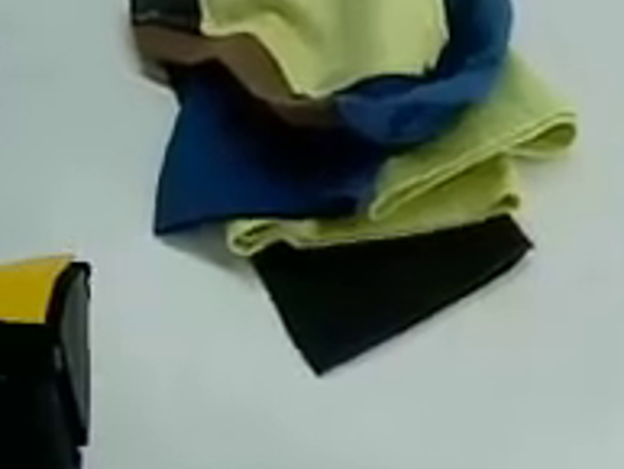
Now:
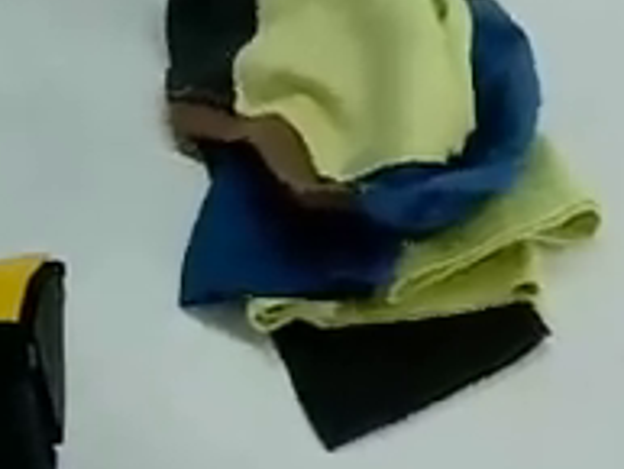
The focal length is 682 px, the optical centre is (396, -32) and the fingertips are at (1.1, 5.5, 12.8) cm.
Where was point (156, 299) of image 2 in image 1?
[132, 228]
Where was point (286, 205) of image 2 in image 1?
[266, 121]
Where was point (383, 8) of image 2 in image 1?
out of view
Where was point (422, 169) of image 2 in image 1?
[400, 81]
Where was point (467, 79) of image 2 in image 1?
out of view
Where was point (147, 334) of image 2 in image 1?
[125, 265]
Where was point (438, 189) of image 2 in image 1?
[416, 101]
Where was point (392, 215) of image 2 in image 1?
[373, 127]
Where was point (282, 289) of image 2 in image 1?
[264, 209]
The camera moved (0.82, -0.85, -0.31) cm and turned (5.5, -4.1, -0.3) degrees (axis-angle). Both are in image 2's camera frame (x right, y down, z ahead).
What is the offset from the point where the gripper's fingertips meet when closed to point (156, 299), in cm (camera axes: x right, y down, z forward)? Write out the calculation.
In image 1: (132, 228)
Lens distortion: too large to triangulate
Depth by eye ≈ 22.8 cm
Right of the camera ≈ -9.2 cm
Down from the camera ≈ 12.7 cm
Offset = (right, down, depth) − fingertips = (-9.2, 12.7, 22.8) − (1.1, 5.5, 12.8) = (-10.3, 7.2, 10.0) cm
Is that point where the fingertips would close? no
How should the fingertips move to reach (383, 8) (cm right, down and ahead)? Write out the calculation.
In image 1: out of view, so can't triangulate
Depth by eye ≈ 31.3 cm
Right of the camera = (x − centre x) × depth ÷ focal length = (383 − 396) × 31.3 ÷ 682 = -0.6 cm
Down from the camera = (y − centre y) × depth ÷ focal length = (8 − (-32)) × 31.3 ÷ 682 = 1.8 cm
Offset = (right, down, depth) − fingertips = (-0.6, 1.8, 31.3) − (1.1, 5.5, 12.8) = (-1.7, -3.7, 18.5) cm
Is that point where the fingertips would close? no
